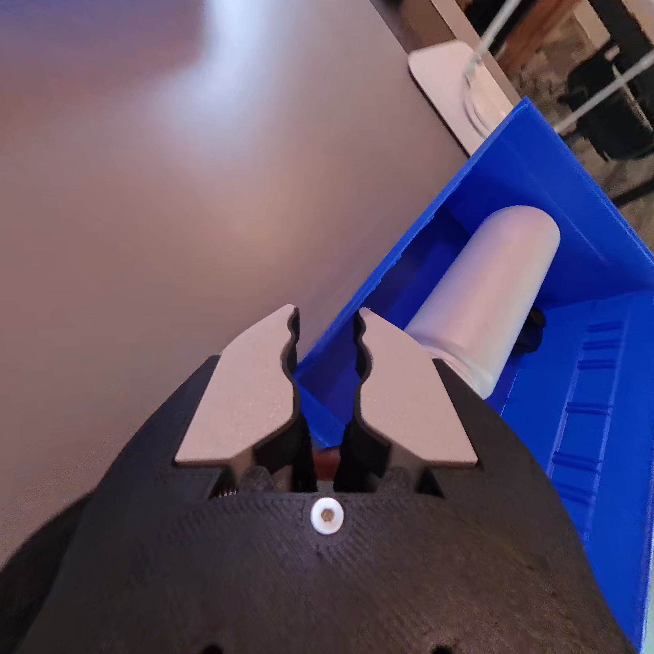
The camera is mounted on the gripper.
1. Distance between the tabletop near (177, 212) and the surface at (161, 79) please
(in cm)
11.5
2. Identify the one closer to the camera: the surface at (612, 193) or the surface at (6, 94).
surface at (6, 94)
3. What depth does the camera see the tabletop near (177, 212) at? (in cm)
19.7
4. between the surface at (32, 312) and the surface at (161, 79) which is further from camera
surface at (161, 79)
